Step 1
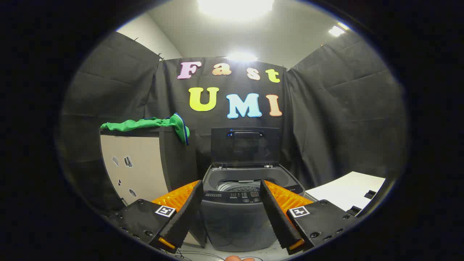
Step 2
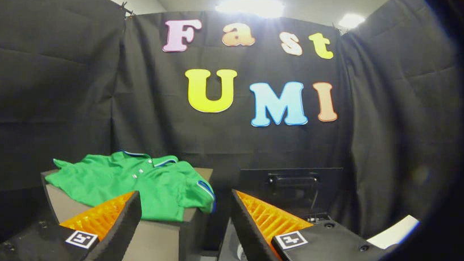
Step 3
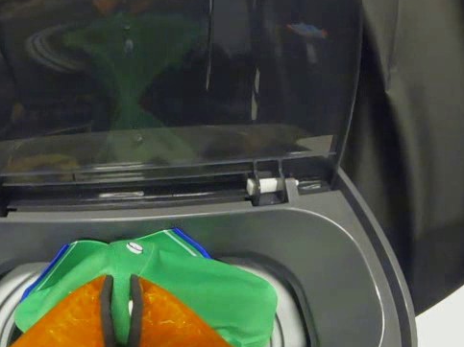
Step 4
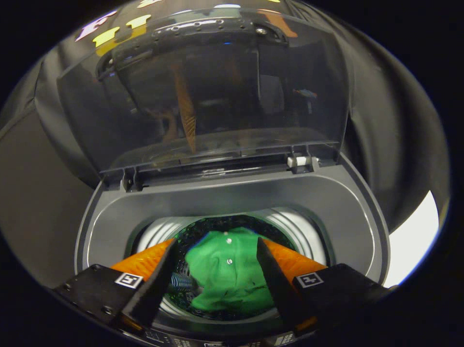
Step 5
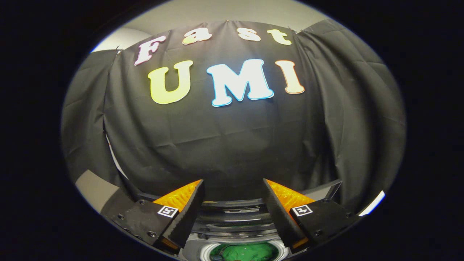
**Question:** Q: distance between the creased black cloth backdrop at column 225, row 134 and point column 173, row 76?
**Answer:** 55.6 cm.

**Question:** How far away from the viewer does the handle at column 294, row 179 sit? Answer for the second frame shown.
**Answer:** 54.5 cm.

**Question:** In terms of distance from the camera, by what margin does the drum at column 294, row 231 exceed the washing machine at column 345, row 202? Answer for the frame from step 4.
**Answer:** 4.6 cm.

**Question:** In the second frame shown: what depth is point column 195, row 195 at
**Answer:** 30.1 cm.

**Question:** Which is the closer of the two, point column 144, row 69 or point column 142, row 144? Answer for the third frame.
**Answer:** Point column 144, row 69.

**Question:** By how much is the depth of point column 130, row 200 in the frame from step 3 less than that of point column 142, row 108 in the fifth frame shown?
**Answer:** 34.8 cm.

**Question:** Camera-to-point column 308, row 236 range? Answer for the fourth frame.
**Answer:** 19.0 cm.

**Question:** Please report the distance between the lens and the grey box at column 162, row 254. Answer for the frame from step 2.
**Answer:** 24.2 cm.

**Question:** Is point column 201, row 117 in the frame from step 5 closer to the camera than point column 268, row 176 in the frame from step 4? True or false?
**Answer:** False.

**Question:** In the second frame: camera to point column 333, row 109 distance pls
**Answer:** 115.2 cm.

